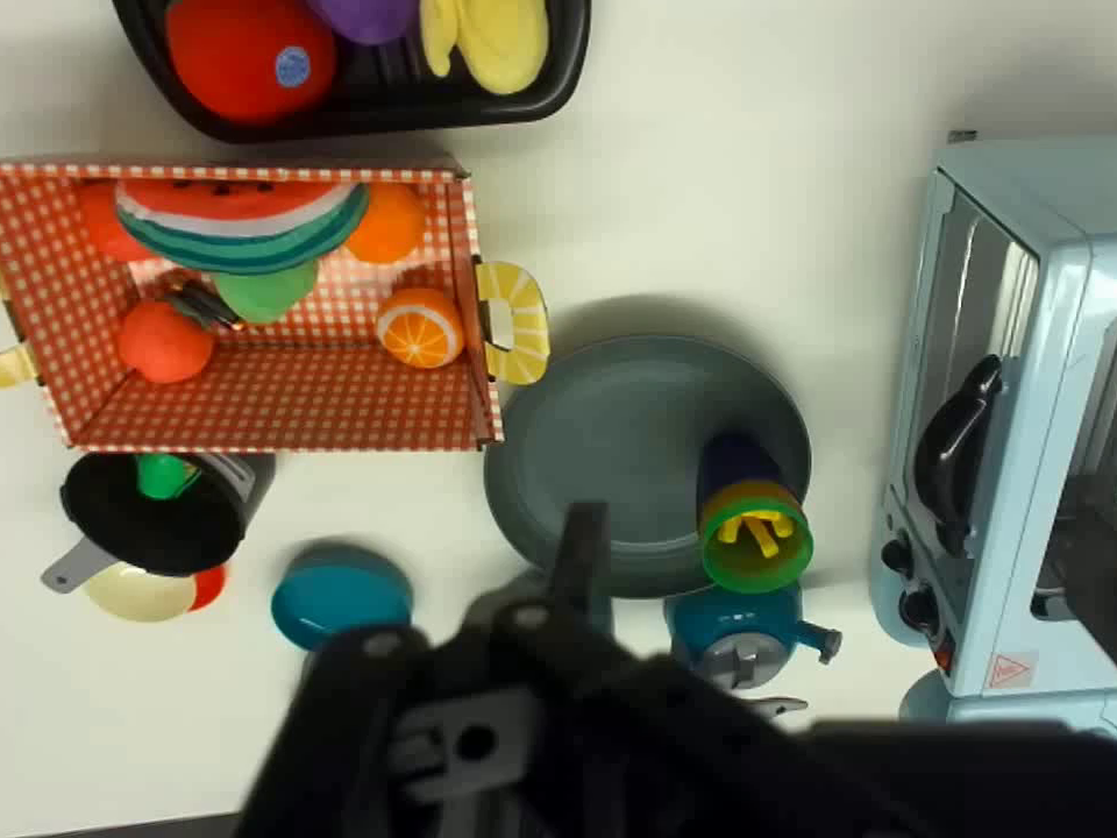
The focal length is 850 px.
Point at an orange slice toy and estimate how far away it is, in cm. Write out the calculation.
Location: (419, 329)
Endpoints: (420, 288), (420, 368)
Size in the image = 368 - 288 = 80 px
True size ~ 5.3 cm
Depth = focal length * true size / size in the image = 850 * 5.3 / 80 = 56.3 cm
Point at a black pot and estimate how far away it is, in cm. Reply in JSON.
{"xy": [142, 518], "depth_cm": 61.2}
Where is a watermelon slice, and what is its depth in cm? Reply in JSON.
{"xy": [242, 227], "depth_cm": 46.8}
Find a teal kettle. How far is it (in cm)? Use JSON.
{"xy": [735, 629], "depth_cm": 68.4}
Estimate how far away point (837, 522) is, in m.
0.736
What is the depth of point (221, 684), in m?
0.798
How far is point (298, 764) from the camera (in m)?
0.089
